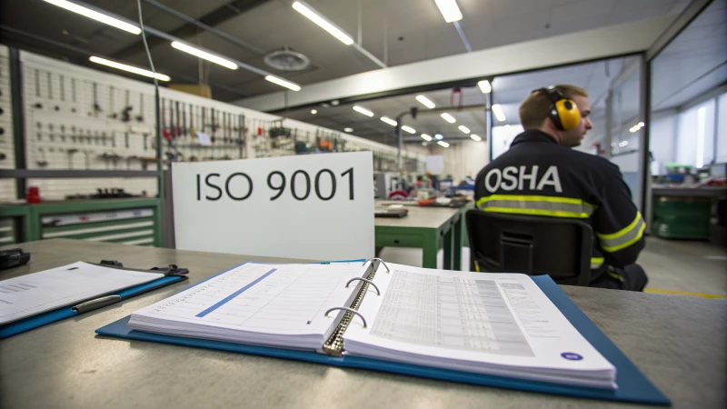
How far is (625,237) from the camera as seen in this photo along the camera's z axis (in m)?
1.10

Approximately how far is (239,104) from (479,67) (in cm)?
602

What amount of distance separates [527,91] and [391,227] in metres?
7.18

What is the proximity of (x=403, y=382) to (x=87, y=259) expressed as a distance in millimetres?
951

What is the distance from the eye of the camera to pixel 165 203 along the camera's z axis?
124 centimetres

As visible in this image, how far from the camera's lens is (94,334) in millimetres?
393

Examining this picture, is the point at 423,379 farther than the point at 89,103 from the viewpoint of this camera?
No

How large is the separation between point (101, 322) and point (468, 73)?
513 cm

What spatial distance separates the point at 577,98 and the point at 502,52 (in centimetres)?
350

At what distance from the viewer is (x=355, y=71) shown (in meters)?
6.28

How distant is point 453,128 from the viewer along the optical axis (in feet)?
36.0

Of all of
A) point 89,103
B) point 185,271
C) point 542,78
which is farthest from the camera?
point 542,78

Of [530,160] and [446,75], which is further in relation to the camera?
[446,75]

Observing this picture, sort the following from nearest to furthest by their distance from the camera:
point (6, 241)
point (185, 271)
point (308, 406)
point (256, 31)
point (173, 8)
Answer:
point (308, 406) < point (185, 271) < point (6, 241) < point (173, 8) < point (256, 31)

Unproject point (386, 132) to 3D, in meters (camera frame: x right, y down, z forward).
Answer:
(0.91, -2.85, 11.97)

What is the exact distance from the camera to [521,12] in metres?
4.09

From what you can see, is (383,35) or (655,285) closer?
(655,285)

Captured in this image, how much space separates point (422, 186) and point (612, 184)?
4.93 meters

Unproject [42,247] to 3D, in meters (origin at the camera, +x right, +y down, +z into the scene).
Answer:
(-1.04, 0.14, 0.99)

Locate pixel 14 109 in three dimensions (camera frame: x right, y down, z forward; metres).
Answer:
(-2.77, -0.75, 2.40)

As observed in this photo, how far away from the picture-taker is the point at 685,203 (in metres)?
4.24

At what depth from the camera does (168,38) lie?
3416 millimetres

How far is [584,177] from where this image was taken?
1.11m
